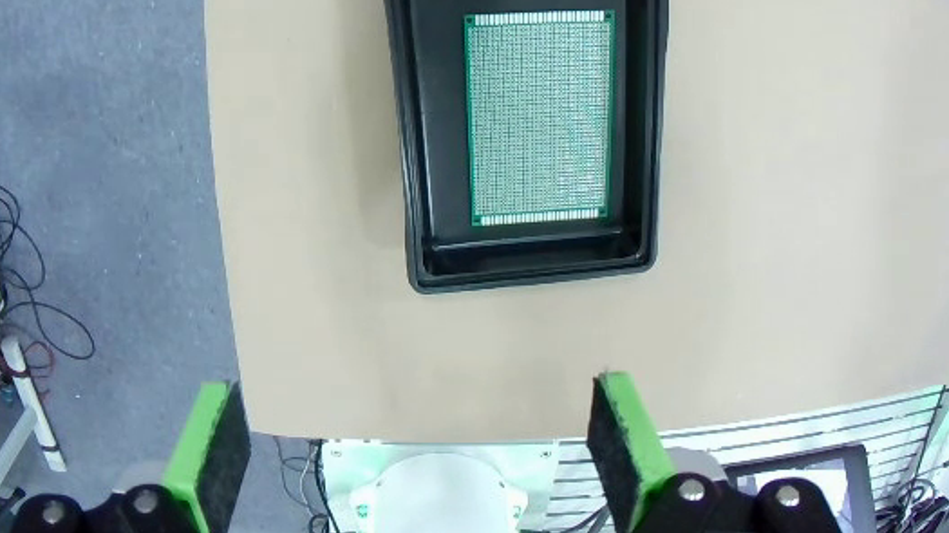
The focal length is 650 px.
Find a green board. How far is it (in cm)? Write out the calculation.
Position in the image: (539, 65)
Edges: (469, 120), (612, 115)
Size in pixels = sqrt((612 - 469)^2 + (120 - 115)^2) = 143 px
Physical size: about 8.0 cm
Distance from the camera = focal length * physical size / size in pixels = 650 * 8.0 / 143 = 36.4 cm
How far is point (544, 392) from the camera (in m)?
0.42
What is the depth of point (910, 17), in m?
0.32
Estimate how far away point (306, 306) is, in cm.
39.7
